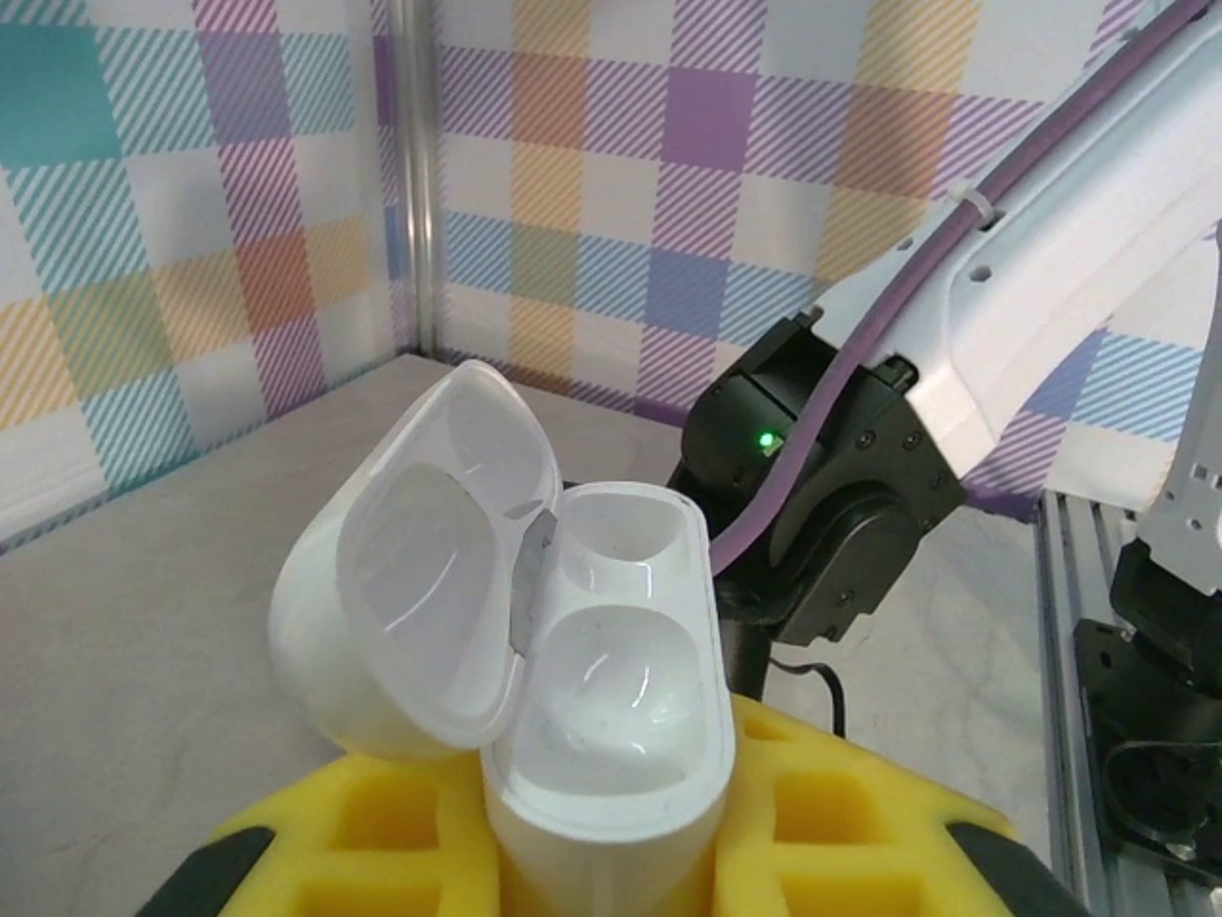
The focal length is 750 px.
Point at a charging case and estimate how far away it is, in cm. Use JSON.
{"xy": [468, 602], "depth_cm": 7.0}
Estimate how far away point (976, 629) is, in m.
0.551
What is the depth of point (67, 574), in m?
0.536
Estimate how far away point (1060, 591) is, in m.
0.596
